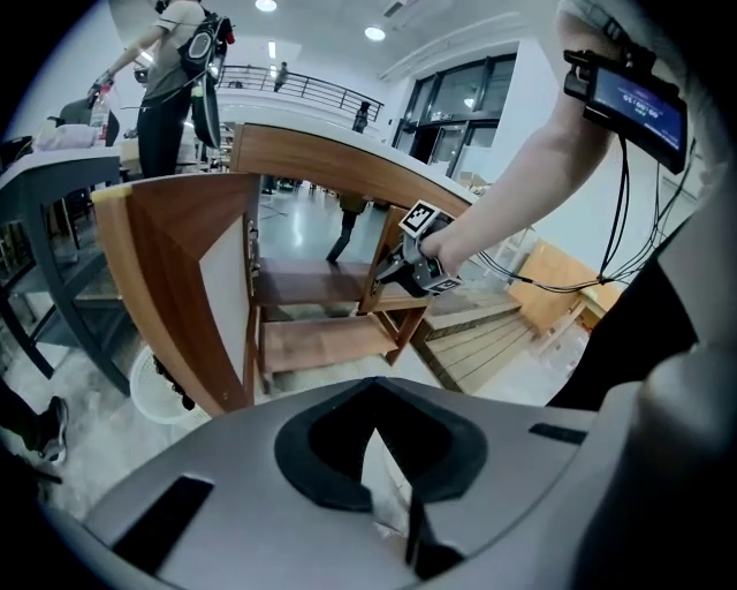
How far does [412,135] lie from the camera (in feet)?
10.840

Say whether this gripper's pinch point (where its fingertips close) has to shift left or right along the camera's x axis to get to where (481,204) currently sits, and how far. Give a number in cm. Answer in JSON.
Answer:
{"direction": "right", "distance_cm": 14.4}

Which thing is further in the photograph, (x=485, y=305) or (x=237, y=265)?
(x=485, y=305)

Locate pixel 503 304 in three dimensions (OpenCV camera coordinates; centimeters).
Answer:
(130.6, 10.1, 147.3)

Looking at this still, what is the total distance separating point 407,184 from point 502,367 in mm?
1137

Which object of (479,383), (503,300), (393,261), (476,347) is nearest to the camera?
(393,261)

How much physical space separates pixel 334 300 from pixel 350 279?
128 mm

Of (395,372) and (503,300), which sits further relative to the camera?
(503,300)

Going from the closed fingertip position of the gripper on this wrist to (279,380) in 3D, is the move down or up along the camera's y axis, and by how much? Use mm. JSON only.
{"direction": "down", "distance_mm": 290}

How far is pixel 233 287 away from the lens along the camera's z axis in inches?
7.29

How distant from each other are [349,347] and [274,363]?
29.0 centimetres

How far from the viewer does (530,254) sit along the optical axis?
66.52 inches

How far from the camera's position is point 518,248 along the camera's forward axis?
1684 mm

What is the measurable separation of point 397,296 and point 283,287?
32.1 cm

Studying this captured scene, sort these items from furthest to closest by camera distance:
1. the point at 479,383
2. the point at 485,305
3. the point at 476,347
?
the point at 485,305
the point at 476,347
the point at 479,383

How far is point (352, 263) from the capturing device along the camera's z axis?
65.9 cm

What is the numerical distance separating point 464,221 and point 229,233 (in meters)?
0.304

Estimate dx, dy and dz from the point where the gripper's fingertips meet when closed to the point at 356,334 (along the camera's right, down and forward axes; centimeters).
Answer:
(-7.2, 12.4, 64.3)

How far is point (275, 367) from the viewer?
1.700 feet

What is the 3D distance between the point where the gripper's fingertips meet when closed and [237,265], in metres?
0.234

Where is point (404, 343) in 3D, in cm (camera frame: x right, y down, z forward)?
(14.6, 21.4, 73.0)

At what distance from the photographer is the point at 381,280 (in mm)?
381

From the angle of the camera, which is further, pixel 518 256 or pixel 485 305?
pixel 518 256

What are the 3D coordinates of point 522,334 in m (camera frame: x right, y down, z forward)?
(1.409, 0.376, 1.304)

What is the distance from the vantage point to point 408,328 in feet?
2.323

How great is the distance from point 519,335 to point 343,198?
1754 mm

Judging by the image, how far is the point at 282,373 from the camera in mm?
635
